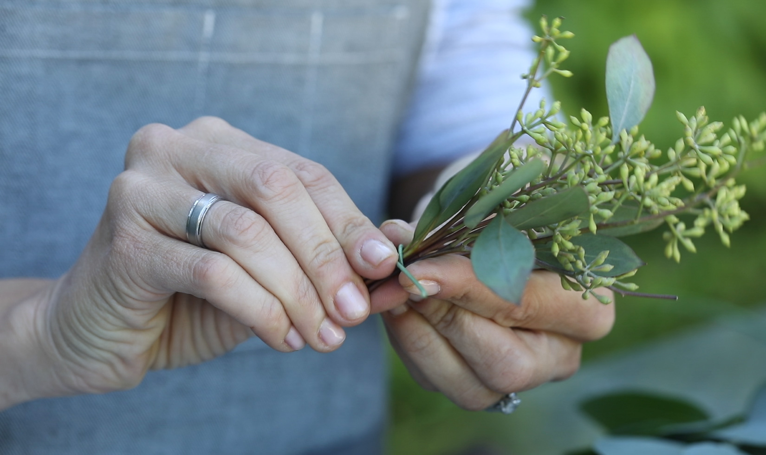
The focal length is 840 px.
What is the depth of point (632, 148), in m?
0.274
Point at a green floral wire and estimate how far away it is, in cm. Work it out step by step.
Position in the image: (408, 273)
Opposite edges: (399, 245), (424, 298)
Apparent size = sqrt((424 - 399)^2 + (298 - 245)^2) = 59 px
Real size ≈ 2.1 cm
Distance = focal length * real size / apparent size = 840 * 2.1 / 59 = 29.9 cm
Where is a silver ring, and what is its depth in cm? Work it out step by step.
Position in the image: (199, 217)
Opposite edges: (190, 243), (207, 193)
Apparent size = sqrt((207 - 190)^2 + (243 - 193)^2) = 53 px
Real size ≈ 1.9 cm
Distance = focal length * real size / apparent size = 840 * 1.9 / 53 = 30.1 cm
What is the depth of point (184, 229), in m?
0.306
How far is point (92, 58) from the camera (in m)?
0.437
